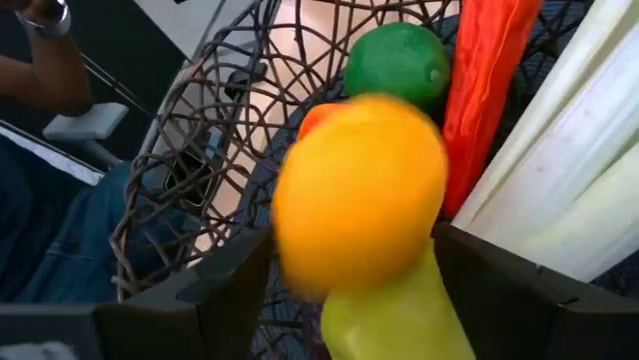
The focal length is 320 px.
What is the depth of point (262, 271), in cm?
9.3
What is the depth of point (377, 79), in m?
0.205
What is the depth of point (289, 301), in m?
0.188
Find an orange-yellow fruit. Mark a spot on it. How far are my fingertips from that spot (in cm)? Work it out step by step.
Where the fingertips would meet: pixel (351, 236), depth: about 10.9 cm
Orange-yellow fruit: pixel (357, 196), depth: about 9.5 cm
Forward = object depth - fingertip depth = 9.5 - 10.9 = -1.4 cm
Right of the fingertips: about 0.1 cm
Down from the fingertips: about -1.4 cm
Total distance = sqrt(forward^2 + right^2 + down^2) = sqrt((-1.4)^2 + 0.1^2 + (-1.4)^2) = 2.0 cm
